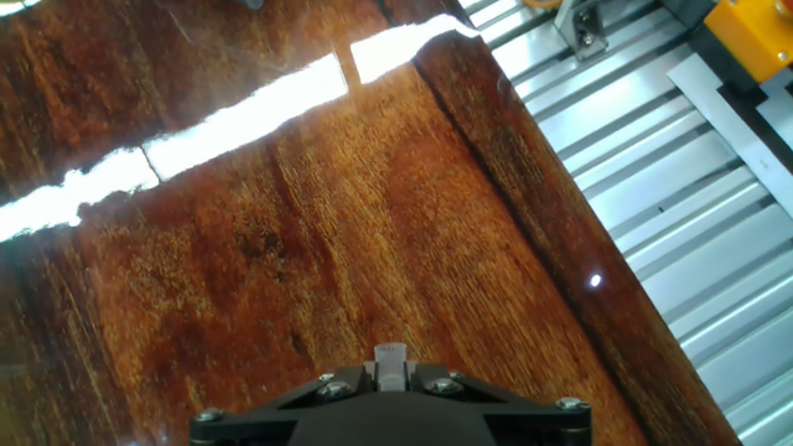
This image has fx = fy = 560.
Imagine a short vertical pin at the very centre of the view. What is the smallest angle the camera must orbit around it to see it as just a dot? roughly 11°
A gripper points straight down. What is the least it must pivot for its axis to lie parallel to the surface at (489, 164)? roughly 90°
